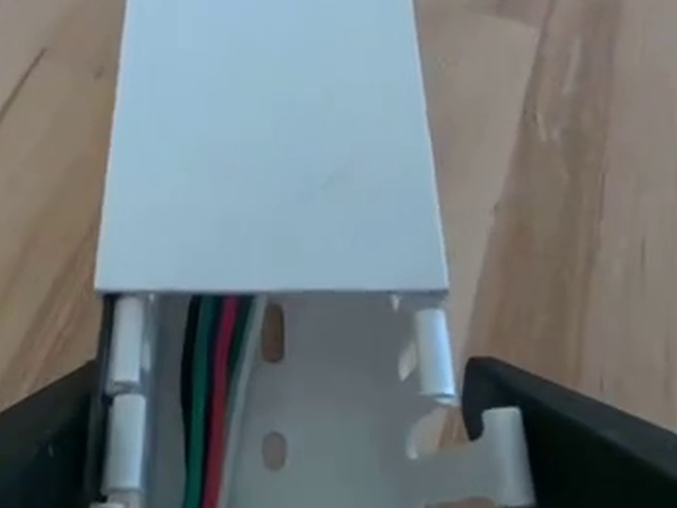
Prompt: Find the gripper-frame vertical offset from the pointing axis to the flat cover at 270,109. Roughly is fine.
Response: up by 5 cm

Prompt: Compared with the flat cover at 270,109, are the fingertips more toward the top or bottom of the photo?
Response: bottom

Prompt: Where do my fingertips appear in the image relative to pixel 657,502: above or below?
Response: above

